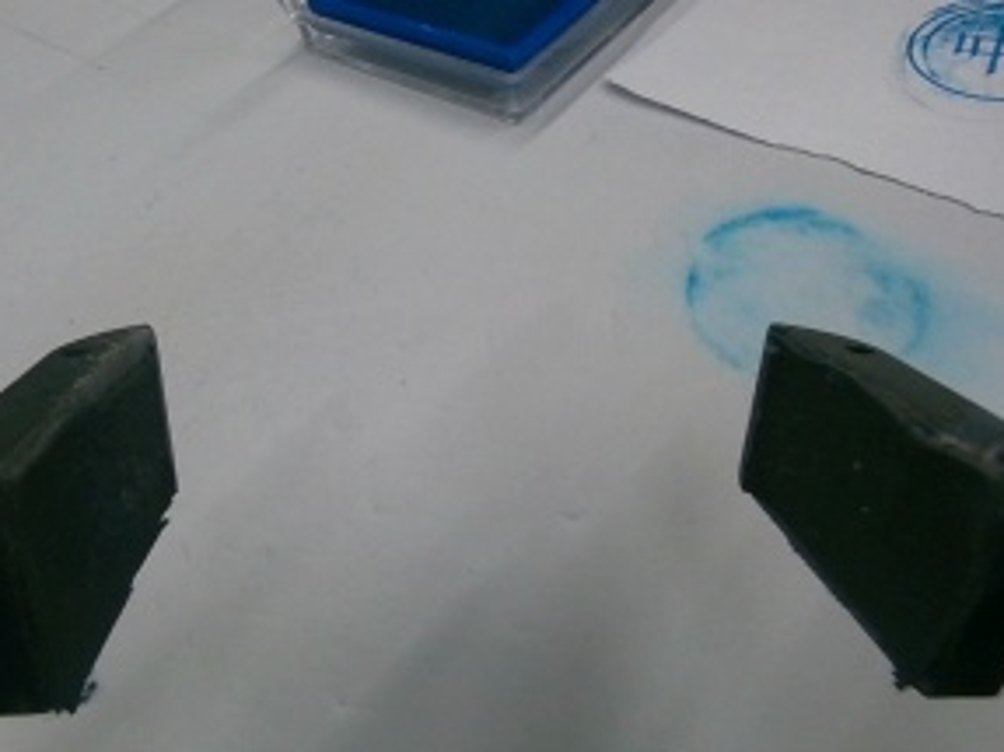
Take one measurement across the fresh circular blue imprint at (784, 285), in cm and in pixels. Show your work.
Actual span ≈ 4.4 cm
Edge pixels: (686, 296), (912, 271)
Span in the image = √((912 − 686)² + (296 − 271)²) = 227 px
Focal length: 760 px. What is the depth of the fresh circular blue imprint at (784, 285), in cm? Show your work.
Distance from the camera = focal length × actual span / span in the image = 760 × 4.4 / 227 = 14.7 cm
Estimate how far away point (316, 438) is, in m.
0.156
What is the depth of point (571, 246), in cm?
17.3
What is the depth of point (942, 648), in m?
0.070
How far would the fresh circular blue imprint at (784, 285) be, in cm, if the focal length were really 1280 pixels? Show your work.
Distance from the camera = focal length × actual span / span in the image = 1280 × 4.4 / 227 = 24.8 cm
